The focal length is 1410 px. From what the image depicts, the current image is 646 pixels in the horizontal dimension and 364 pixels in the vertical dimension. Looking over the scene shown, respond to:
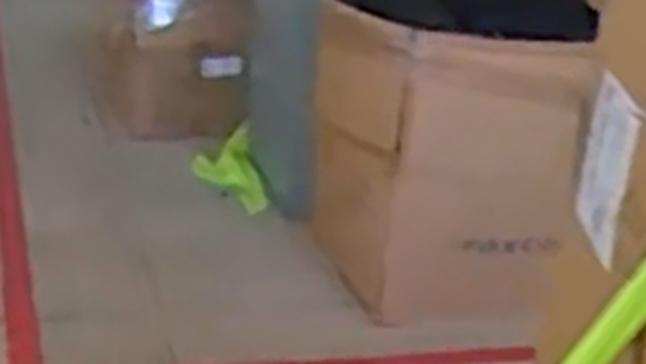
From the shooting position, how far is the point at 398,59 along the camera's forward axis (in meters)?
2.566

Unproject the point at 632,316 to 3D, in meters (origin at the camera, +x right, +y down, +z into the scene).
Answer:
(0.153, 0.067, 0.694)

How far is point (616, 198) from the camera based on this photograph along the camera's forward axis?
0.819 metres

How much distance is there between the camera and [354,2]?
2698 millimetres

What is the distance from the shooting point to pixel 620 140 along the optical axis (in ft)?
2.669

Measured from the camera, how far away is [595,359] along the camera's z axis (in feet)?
2.375

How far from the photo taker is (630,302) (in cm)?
69.1

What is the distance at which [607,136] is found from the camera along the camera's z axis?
0.837 meters

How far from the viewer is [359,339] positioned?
8.869ft

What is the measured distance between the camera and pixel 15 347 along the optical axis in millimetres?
2322
